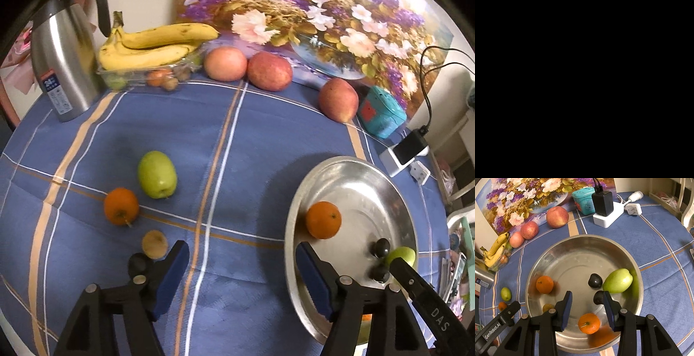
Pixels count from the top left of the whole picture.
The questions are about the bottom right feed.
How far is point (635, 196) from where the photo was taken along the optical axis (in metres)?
0.260

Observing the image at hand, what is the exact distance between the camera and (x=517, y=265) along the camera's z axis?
10.70 inches

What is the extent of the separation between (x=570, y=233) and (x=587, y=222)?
65mm

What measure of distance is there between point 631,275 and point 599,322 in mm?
91

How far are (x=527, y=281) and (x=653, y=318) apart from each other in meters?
0.232

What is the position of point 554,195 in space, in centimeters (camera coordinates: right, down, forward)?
(-11.6, -27.1, 26.3)

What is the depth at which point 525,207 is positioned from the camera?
261mm

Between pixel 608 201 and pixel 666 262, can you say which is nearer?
pixel 666 262

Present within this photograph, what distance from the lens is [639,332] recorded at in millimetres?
115

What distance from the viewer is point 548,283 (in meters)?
0.179

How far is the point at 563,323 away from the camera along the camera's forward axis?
68 millimetres

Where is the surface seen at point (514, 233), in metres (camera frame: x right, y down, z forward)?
(-0.293, -0.143, 0.292)

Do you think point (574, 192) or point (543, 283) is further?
point (574, 192)

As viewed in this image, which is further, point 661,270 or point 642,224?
point 642,224

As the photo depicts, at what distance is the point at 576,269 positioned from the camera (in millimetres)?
204

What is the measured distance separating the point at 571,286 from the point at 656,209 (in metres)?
0.415

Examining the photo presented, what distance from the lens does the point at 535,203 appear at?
0.267m
